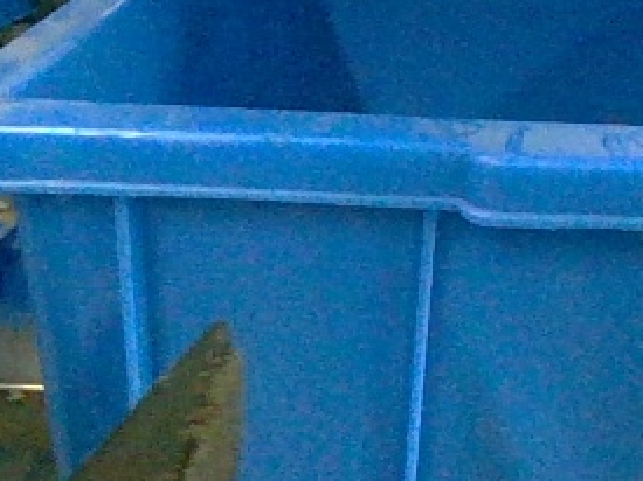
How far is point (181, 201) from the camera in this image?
0.21m

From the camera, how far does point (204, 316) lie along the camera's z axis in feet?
0.73

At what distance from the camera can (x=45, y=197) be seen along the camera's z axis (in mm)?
208

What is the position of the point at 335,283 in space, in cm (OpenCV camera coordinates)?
(0.3, 0.9, 21.3)

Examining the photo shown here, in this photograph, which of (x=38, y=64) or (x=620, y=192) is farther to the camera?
(x=38, y=64)

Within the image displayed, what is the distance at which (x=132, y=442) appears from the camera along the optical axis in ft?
0.26

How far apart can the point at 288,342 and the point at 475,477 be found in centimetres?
5.9

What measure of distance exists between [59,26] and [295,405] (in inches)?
5.04

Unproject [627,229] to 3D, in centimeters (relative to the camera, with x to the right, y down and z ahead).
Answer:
(6.5, -0.2, 19.8)

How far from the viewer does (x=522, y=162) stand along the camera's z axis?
185 millimetres

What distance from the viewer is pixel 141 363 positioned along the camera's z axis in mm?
229

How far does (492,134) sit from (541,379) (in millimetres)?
62

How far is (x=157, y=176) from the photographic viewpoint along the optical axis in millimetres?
198

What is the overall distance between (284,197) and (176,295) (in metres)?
0.04

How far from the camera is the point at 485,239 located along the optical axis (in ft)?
0.66

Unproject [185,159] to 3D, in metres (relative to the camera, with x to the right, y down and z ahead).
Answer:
(-0.028, -0.017, 0.195)

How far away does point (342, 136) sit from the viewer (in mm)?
192

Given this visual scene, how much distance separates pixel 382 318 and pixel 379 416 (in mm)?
29

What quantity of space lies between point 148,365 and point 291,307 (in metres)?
0.04
